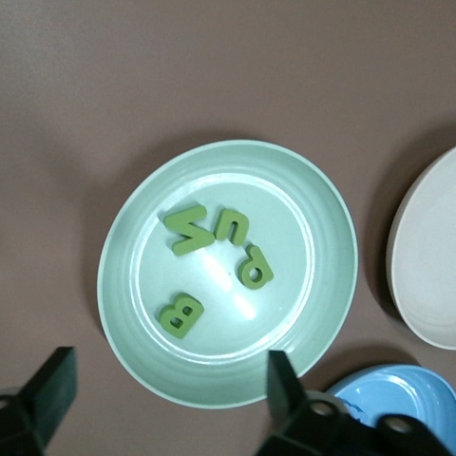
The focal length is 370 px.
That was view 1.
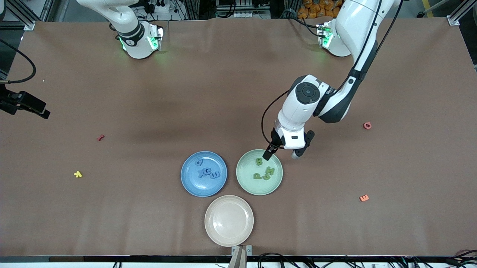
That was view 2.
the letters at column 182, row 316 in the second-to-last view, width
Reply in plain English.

Probably around 3.2 cm.

